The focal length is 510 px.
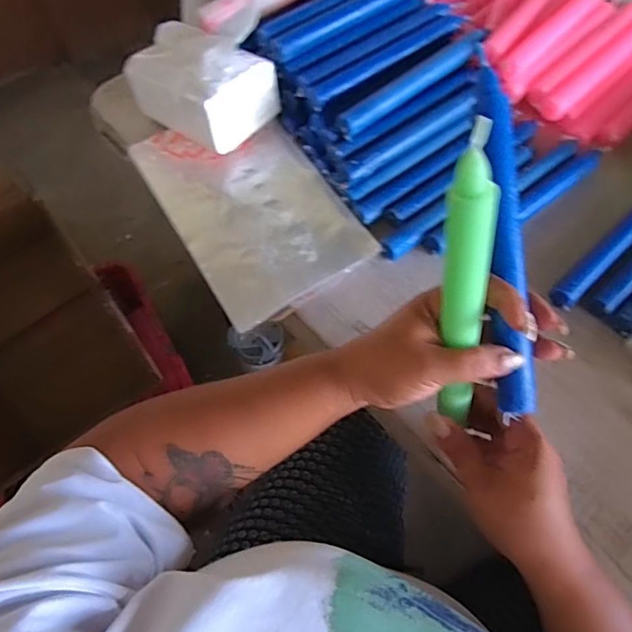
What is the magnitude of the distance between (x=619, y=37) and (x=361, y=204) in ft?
1.204

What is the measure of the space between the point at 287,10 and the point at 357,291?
0.314 meters

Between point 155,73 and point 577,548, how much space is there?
0.537 m

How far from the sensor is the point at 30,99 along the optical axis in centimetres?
175.1

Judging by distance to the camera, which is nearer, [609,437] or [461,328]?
[461,328]

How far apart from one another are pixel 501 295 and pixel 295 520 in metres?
0.338

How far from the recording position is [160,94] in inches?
20.42

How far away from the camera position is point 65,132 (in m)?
1.731

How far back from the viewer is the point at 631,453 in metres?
0.391

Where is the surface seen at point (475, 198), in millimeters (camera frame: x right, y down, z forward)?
(78, -56, 250)

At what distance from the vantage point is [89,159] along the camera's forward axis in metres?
1.723

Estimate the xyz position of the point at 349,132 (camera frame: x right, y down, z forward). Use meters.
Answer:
(0.032, -0.176, 0.501)

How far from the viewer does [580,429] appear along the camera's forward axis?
0.405 metres

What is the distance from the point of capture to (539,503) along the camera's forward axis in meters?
0.302

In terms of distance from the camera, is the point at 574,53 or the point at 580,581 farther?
the point at 574,53

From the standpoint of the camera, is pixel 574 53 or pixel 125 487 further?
pixel 574 53

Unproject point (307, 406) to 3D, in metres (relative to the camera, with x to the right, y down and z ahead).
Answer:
(-0.006, 0.062, 0.340)

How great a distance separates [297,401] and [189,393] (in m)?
0.077

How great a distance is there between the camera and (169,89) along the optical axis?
1.675 feet

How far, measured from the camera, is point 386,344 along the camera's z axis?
320 millimetres

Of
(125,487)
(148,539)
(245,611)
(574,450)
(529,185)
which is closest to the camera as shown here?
(245,611)

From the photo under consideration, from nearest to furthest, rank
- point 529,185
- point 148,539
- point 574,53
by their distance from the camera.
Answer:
point 148,539 < point 529,185 < point 574,53

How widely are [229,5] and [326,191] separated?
0.228 m
